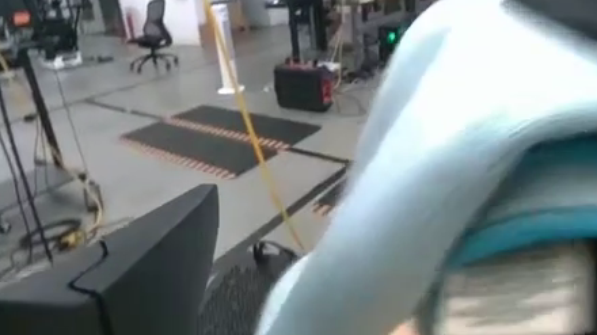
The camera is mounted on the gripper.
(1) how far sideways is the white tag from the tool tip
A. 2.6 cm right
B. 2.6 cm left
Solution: A
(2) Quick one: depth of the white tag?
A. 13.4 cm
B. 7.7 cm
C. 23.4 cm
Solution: B
